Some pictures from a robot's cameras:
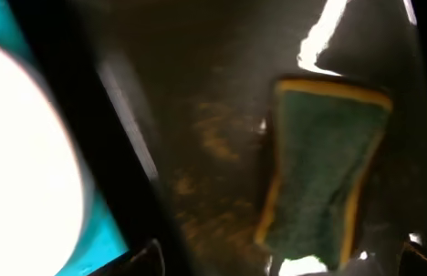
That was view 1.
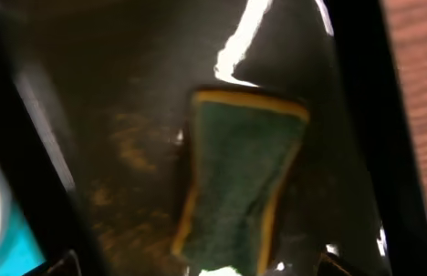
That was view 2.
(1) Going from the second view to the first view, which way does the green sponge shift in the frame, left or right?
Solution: right
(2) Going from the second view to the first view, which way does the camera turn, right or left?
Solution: left
